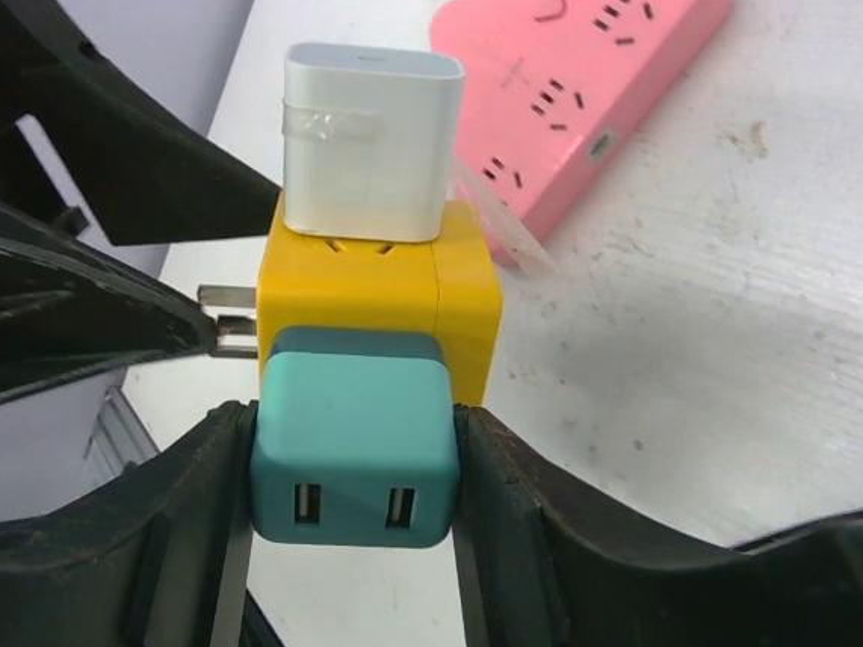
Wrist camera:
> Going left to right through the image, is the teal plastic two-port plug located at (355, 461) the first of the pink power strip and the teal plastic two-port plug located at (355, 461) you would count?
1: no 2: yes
2
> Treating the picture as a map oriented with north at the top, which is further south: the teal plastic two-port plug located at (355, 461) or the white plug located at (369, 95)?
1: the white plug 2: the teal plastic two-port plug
2
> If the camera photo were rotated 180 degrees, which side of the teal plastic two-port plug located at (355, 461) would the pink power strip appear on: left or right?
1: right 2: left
2
